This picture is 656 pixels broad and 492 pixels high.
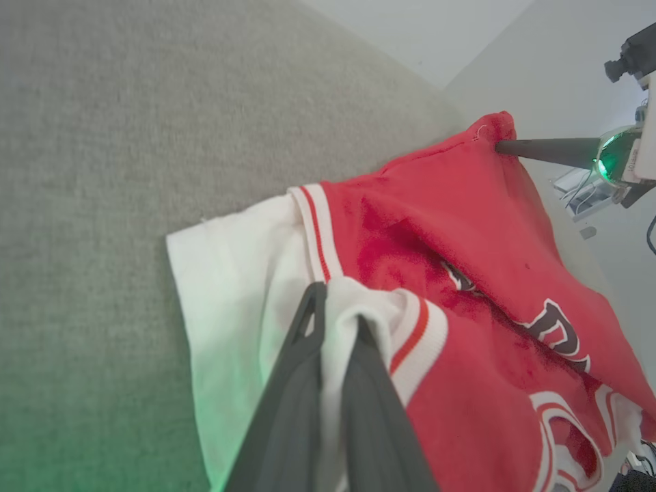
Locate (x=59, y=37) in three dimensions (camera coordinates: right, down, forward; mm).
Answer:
(-97, -75, 115)

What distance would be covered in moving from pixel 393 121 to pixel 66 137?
18.7 cm

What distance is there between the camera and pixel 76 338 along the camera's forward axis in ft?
0.279

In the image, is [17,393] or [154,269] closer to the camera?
[17,393]

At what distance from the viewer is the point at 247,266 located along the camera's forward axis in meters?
0.109

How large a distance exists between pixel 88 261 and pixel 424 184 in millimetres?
168

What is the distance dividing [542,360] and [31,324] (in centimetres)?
25.1

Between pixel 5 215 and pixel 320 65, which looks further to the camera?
pixel 320 65

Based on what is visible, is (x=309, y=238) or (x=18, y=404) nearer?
(x=18, y=404)

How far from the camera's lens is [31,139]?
0.096 meters

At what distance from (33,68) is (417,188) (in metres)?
0.174

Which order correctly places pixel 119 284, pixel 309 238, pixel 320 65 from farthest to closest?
pixel 320 65, pixel 309 238, pixel 119 284

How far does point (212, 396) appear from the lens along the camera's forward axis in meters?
0.094

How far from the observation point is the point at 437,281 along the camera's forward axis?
16.6 cm

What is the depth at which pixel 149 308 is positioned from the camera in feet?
0.318

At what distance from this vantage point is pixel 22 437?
0.239 ft

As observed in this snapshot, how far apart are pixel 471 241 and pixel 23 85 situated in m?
0.201

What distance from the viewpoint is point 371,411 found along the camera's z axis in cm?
6.1

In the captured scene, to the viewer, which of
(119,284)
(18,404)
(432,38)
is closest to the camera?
(18,404)

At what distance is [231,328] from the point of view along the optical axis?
10.1 centimetres

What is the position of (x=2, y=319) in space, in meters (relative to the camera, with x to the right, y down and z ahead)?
(-0.077, 0.018, 0.078)

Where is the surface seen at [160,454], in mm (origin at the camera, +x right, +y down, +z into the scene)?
(-43, 54, 87)

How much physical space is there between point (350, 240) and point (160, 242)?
69 mm
